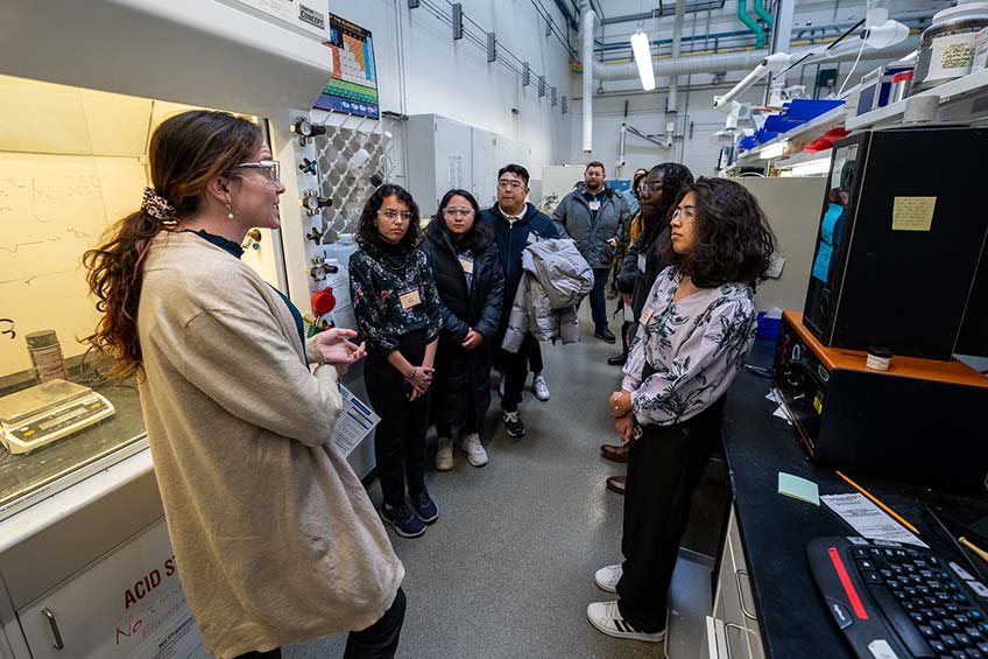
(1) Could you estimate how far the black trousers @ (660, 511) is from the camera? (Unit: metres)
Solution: 1.65
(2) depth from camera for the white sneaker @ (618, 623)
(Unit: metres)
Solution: 1.92
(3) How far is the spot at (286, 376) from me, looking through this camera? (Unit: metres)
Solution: 1.12
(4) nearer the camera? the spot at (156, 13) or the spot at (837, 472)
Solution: spot at (156, 13)
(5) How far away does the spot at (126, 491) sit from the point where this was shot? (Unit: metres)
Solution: 1.40
